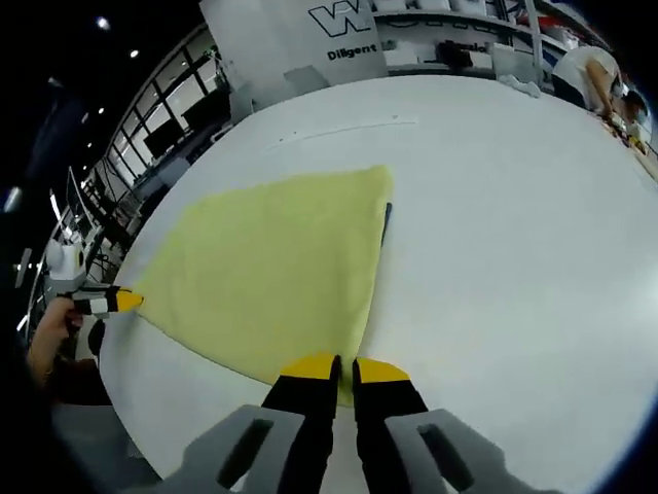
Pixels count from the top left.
Between the surface at (306, 74) and the surface at (491, 268), the nearer to the camera turns out to be the surface at (491, 268).
In this image, the depth of the surface at (495, 257) is roughly 13.0 centimetres.
Checking the surface at (313, 141) against the surface at (407, 195), the one with less depth is the surface at (407, 195).
The surface at (446, 198) appears at a camera distance of 17.6 centimetres.
The camera is separated from the surface at (166, 220) by 37.1 centimetres.
The vector from the surface at (313, 141) to the surface at (306, 74) has a length of 173.4 centimetres.
